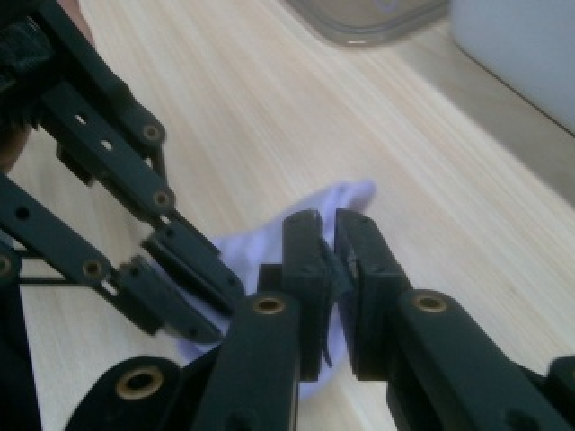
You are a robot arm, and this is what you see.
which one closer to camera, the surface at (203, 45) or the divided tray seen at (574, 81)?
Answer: The divided tray seen at (574, 81).
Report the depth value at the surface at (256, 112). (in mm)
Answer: Roughly 223 mm.
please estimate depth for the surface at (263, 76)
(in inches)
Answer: Roughly 9.3 in.
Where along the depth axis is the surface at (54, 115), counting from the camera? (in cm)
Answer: Roughly 11.8 cm.
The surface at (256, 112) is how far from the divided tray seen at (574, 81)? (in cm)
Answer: Roughly 15.1 cm.
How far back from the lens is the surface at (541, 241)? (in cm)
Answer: Roughly 16.5 cm.
